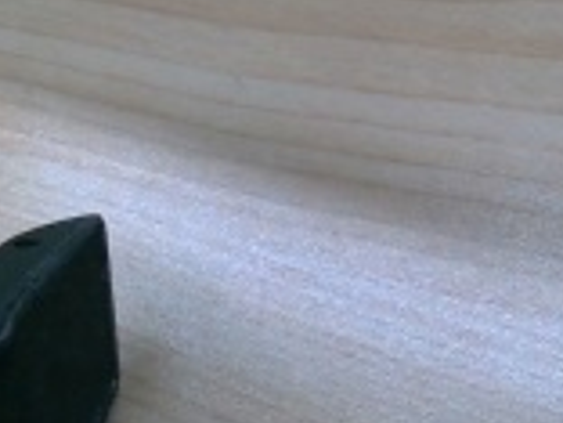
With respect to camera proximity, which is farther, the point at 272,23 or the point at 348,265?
the point at 272,23

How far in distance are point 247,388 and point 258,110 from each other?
0.044 meters

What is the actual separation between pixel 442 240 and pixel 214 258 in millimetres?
32

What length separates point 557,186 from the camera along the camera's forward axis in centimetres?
11.3

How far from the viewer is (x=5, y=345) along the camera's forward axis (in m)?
0.068

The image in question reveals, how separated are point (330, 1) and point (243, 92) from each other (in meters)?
0.023

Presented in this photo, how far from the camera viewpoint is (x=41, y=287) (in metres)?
0.076

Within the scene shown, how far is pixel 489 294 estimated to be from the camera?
10.6 centimetres

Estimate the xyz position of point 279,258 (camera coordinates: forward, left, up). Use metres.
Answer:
(0.111, 0.000, -0.007)

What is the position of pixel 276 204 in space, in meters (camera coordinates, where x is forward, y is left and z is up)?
(0.115, 0.001, 0.001)

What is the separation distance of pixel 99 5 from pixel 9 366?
0.274 ft

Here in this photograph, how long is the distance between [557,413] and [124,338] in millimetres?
58

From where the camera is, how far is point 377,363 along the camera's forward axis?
0.102 m

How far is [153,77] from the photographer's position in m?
0.128

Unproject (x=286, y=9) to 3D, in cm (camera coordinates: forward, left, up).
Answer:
(13.4, -0.1, 3.4)

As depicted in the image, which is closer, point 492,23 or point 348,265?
point 348,265

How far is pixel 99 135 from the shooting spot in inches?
4.85

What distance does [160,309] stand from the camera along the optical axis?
108 mm

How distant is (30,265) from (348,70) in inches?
2.59

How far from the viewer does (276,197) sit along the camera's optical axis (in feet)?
0.379
